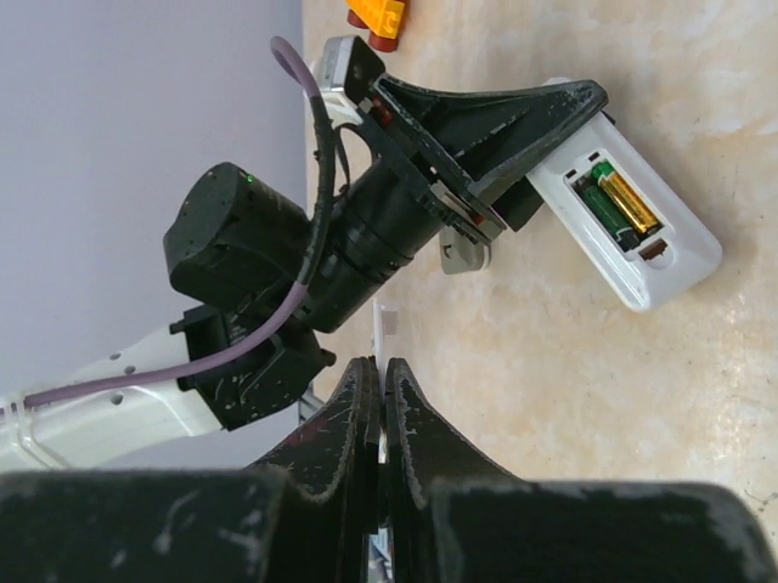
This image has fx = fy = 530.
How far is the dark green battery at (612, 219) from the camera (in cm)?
26.8
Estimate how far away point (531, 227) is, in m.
0.36
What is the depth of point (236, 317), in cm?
29.7
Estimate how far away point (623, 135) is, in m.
0.29
